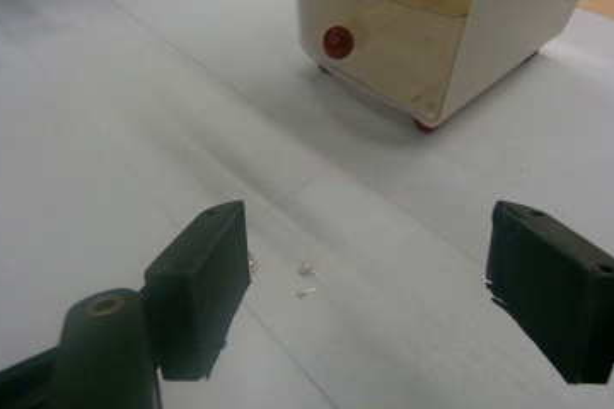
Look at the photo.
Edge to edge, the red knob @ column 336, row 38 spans 0.017 meters.
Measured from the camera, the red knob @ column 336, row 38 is 0.200 meters away.
